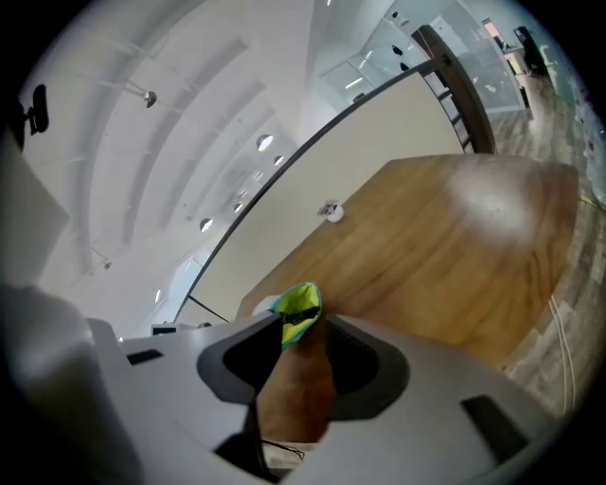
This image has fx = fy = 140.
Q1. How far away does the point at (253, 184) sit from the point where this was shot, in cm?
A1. 456.3 cm, roughly.

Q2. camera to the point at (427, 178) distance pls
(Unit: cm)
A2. It's about 27.0 cm away.

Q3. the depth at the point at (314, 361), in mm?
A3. I'd say 190 mm.

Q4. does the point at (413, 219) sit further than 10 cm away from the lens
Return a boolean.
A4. True

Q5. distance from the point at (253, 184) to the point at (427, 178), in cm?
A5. Around 511.0 cm, point to point.

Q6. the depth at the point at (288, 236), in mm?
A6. That's 613 mm.

